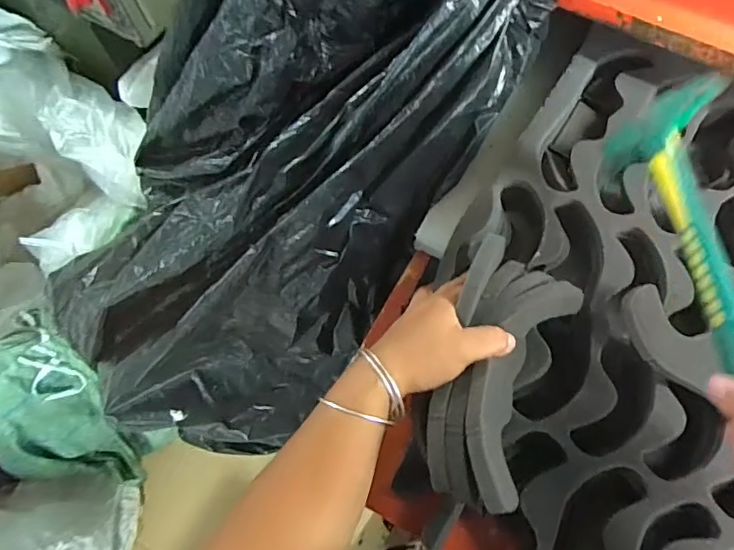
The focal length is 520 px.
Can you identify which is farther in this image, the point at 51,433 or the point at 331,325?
the point at 51,433

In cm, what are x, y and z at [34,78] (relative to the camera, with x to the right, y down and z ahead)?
(-66.2, -39.9, 113.9)

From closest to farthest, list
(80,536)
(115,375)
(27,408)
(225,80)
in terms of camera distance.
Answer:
(225,80) → (115,375) → (27,408) → (80,536)

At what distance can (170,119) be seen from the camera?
2.208ft

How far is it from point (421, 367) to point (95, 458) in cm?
109.0

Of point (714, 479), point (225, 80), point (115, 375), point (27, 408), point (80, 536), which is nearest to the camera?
point (714, 479)

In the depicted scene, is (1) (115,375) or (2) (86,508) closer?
(1) (115,375)

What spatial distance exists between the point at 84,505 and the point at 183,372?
0.765 metres

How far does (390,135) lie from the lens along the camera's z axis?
1.509 ft

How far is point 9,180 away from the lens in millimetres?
1312

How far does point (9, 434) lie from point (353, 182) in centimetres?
85.8

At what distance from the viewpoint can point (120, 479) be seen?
1241 millimetres

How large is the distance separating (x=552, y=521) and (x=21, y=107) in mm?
1300

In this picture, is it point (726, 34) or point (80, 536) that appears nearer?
point (726, 34)

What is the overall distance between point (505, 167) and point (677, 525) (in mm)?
339

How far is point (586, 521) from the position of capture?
0.432m

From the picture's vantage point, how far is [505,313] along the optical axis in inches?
16.12

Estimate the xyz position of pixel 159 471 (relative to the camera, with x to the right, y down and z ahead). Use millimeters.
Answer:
(-552, 532, 1530)

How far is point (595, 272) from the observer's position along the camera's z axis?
1.486ft

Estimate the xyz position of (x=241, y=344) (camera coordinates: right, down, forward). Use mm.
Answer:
(-142, 81, 638)

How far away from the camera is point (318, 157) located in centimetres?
49.3

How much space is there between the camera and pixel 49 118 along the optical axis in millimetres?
1043

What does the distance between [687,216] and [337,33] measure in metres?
0.350
